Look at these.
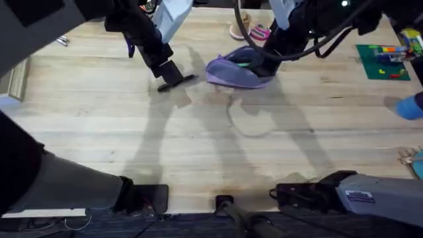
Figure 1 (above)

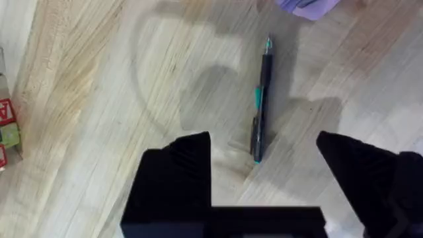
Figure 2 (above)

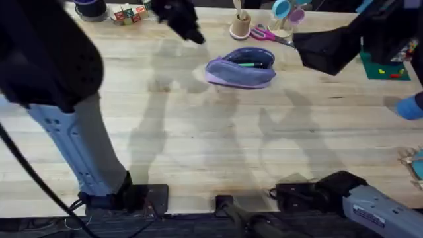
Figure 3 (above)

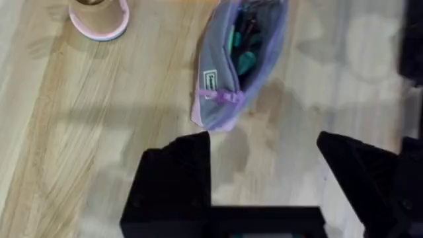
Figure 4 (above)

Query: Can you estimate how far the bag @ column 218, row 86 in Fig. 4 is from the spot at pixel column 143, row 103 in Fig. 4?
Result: around 0.121 m
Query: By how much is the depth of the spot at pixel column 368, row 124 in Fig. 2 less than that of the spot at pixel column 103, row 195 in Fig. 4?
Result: 0.064 m
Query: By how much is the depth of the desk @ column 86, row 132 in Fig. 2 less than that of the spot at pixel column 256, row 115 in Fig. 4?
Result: 0.089 m
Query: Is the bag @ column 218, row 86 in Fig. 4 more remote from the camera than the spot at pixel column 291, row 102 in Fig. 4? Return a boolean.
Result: false
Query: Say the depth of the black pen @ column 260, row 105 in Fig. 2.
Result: around 0.276 m
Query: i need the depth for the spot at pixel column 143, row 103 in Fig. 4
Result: around 0.365 m
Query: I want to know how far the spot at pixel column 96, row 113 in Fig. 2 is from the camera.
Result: around 0.310 m
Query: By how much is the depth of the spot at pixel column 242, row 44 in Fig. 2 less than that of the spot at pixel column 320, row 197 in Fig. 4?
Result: 0.158 m
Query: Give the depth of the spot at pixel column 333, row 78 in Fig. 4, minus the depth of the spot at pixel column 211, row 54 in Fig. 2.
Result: 0.179 m
